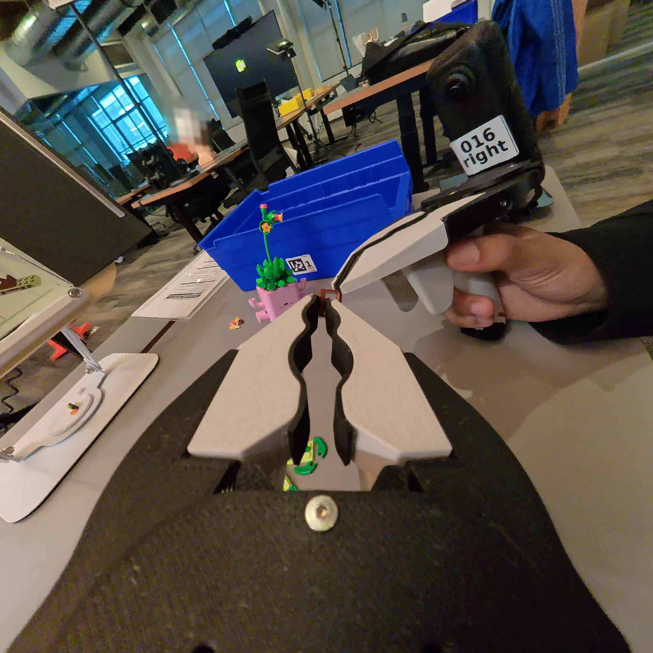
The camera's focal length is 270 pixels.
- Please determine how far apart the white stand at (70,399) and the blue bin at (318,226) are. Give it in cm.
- I'd say 45.6cm.
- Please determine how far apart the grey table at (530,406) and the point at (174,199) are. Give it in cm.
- I'd say 263.6cm.
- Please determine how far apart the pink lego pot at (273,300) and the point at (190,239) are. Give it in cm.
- I'd say 389.7cm.
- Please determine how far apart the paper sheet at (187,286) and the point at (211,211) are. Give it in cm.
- I'd say 242.0cm.
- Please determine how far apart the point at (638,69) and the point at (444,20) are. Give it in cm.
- I'd say 202.6cm.
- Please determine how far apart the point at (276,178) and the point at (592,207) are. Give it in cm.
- I'd say 195.3cm.
